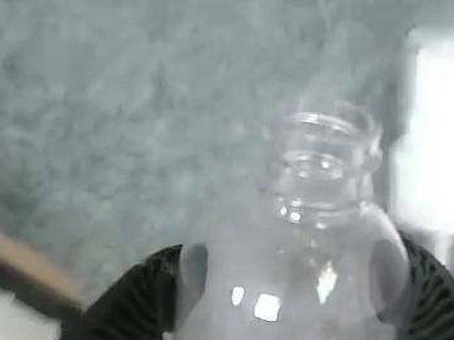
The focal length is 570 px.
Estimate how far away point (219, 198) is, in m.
0.150
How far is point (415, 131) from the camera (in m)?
0.132
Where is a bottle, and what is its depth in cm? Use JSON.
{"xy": [290, 297], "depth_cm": 10.9}
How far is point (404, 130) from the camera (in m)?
0.136
